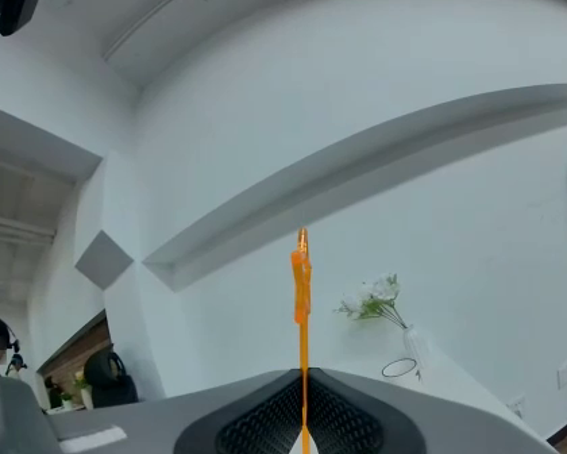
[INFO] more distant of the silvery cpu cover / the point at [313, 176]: no silvery cpu cover in this image
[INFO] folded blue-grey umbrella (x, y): no folded blue-grey umbrella in this image
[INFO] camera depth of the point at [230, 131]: 83.9 cm
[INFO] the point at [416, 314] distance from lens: 53.0 cm
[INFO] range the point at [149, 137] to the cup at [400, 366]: 160.9 cm
